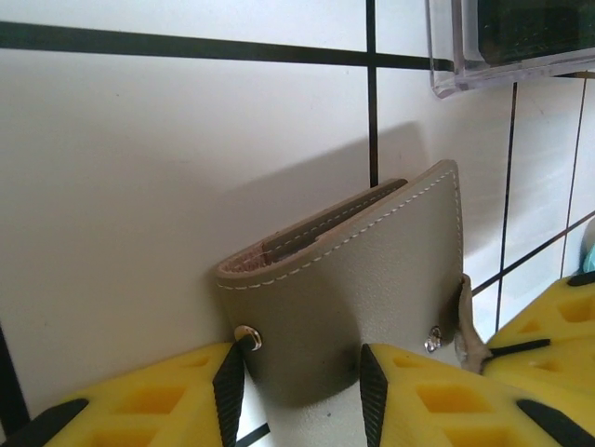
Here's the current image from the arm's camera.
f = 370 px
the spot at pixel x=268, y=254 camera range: 0.093 metres
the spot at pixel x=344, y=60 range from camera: 0.101 metres
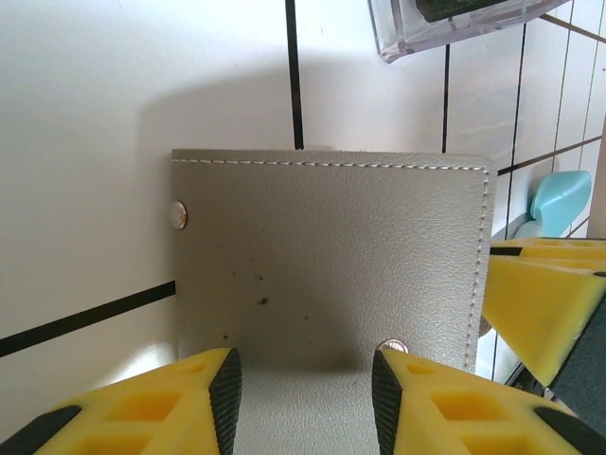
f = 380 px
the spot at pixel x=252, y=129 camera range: 0.111 metres
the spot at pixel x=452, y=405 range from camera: 0.070 metres
